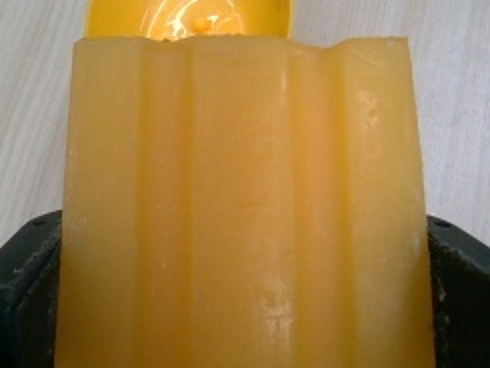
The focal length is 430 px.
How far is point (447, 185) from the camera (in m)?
0.189
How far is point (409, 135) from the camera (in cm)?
8.3
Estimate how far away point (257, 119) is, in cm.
8.1
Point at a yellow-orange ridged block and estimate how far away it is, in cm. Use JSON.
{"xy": [245, 311], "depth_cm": 7.6}
